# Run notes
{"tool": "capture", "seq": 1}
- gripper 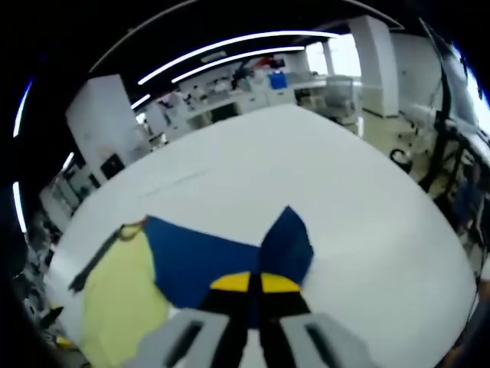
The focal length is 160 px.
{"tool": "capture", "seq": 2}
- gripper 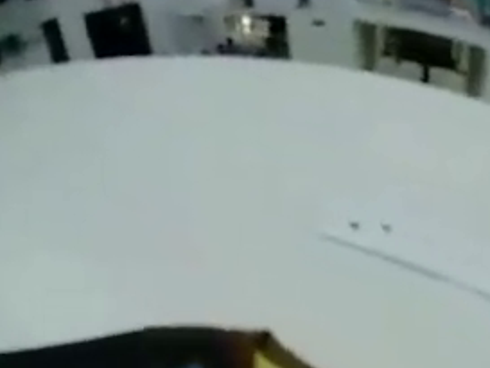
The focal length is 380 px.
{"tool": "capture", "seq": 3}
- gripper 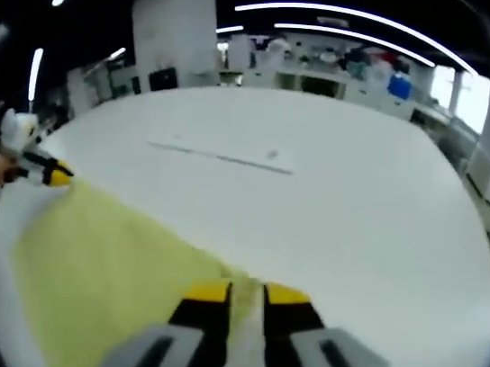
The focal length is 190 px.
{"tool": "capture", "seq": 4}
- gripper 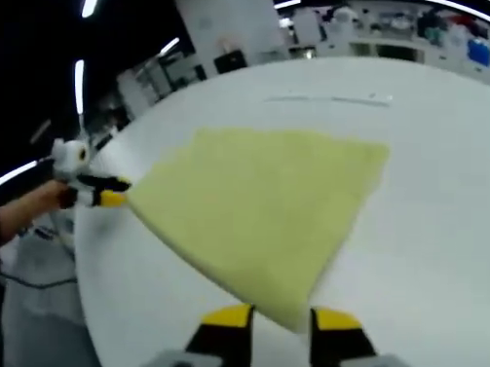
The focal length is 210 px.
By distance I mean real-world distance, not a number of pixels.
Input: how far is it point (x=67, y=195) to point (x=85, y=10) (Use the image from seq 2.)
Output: approx. 2.659 meters
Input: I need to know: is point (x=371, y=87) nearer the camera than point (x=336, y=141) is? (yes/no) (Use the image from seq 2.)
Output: no
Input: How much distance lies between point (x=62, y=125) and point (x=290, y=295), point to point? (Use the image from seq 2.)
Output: approx. 0.590 meters
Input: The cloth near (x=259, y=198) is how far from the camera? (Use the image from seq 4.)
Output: approx. 0.214 meters
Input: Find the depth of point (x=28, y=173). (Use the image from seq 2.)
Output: approx. 0.504 meters
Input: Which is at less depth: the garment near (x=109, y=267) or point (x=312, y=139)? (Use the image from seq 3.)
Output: the garment near (x=109, y=267)
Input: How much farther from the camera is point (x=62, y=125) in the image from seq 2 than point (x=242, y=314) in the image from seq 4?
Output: 0.588 meters
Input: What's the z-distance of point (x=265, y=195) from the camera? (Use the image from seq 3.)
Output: approx. 0.223 meters
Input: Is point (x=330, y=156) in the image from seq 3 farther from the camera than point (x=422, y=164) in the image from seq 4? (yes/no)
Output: yes
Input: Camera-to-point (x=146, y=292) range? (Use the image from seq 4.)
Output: approx. 0.179 meters
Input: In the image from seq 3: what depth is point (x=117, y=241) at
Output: approx. 0.164 meters
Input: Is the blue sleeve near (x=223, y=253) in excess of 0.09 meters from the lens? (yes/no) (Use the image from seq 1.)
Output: yes
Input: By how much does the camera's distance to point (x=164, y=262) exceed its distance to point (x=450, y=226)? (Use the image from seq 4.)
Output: approx. 0.097 meters
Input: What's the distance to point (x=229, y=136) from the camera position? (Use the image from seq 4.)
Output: approx. 0.373 meters
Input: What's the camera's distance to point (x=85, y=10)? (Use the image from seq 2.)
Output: approx. 2.514 meters
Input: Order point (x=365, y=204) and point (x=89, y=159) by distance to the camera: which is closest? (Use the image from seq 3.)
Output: point (x=365, y=204)
